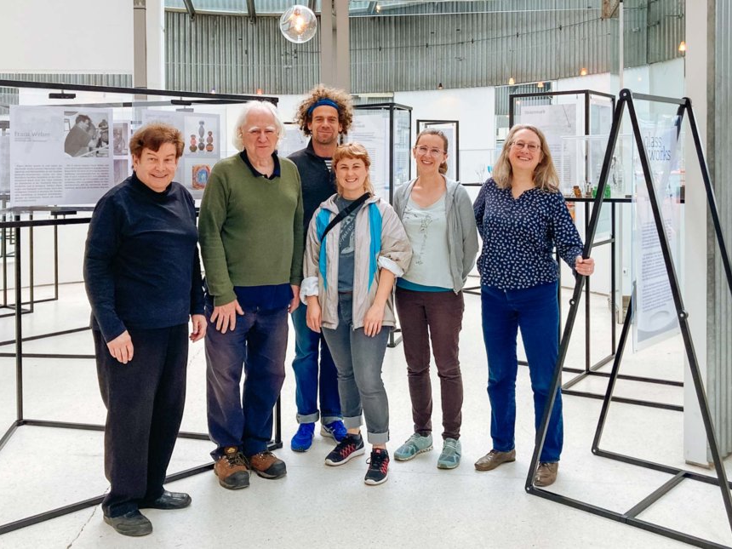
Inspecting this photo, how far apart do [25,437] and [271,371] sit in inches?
65.3

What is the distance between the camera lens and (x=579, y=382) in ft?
15.9

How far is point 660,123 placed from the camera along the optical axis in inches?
128

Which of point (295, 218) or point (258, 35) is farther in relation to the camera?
point (258, 35)

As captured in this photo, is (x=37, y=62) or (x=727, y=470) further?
(x=37, y=62)

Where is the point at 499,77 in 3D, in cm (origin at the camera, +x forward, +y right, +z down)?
(1151, 224, -333)

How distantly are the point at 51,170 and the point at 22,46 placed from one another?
14.9ft

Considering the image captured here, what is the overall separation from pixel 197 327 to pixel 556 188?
1689mm

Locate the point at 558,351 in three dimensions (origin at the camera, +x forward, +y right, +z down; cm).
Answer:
(303, 85, 34)

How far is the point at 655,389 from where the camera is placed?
4.71 metres

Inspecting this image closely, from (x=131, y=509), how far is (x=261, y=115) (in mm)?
1739

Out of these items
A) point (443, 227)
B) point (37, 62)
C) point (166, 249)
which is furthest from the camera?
point (37, 62)

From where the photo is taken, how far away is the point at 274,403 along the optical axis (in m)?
3.25

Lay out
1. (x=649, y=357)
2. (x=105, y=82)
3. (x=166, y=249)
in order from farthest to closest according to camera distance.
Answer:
(x=105, y=82) → (x=649, y=357) → (x=166, y=249)

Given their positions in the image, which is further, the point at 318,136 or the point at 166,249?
the point at 318,136

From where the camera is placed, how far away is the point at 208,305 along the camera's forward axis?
3.03 m

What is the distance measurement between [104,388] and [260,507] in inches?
32.8

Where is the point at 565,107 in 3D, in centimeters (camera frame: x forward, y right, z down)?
(505, 147, -123)

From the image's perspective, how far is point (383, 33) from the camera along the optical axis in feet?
41.2

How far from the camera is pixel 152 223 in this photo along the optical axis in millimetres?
2587

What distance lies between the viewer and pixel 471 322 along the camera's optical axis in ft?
23.2

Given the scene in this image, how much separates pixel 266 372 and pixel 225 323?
14.2 inches

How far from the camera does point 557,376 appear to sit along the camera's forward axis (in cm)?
294
